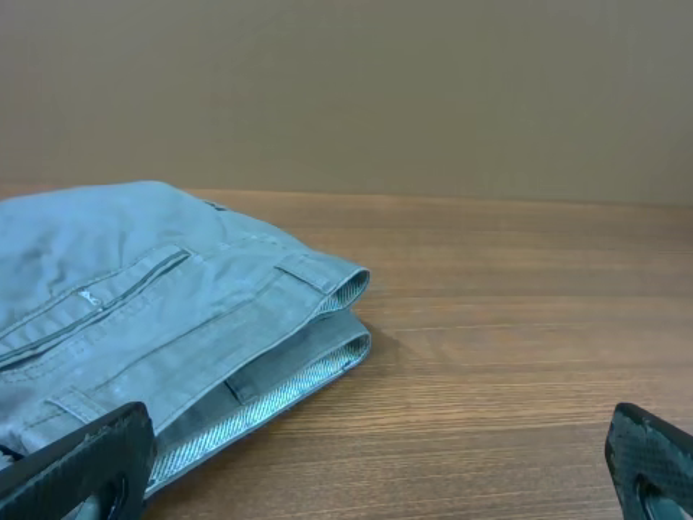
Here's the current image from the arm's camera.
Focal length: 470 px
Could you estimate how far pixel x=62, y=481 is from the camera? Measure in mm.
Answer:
73
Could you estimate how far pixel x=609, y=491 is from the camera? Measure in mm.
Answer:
273
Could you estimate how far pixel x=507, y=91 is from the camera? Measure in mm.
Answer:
560
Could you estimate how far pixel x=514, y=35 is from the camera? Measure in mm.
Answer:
524
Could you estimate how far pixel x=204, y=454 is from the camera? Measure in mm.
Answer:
255
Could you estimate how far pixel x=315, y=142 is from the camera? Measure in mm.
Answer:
590
